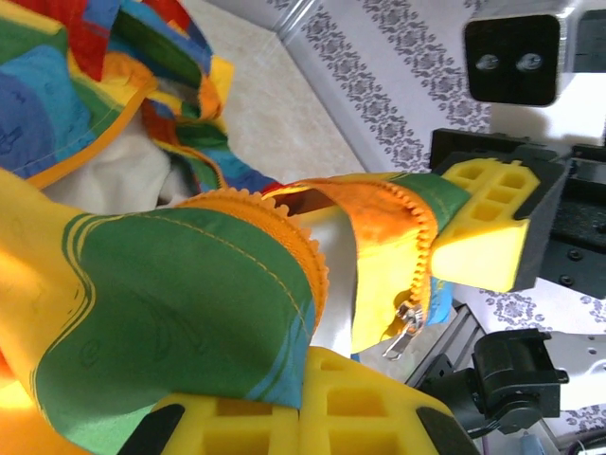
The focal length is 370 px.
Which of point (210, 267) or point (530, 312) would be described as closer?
point (210, 267)

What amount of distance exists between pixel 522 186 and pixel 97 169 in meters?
0.290

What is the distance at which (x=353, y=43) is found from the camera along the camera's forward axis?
2.600ft

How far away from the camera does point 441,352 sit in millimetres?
557

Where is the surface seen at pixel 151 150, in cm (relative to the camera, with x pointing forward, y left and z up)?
(33.7, 13.2, 7.3)

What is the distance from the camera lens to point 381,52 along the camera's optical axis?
2.494ft

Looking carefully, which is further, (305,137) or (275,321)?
(305,137)

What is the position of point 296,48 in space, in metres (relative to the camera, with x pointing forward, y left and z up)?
(0.875, 0.000, 0.429)

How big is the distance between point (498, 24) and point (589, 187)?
85 millimetres

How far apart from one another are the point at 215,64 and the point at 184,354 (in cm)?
37.5

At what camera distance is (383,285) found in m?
0.144

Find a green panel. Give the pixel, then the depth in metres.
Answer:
(171, 323), 0.067 metres

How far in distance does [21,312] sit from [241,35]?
0.725 metres

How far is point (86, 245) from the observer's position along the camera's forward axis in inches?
2.98

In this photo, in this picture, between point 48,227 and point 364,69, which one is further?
point 364,69

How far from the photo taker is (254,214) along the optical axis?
0.266 feet

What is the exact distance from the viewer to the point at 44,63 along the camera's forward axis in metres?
0.238

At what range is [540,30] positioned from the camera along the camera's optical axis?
15.0 cm
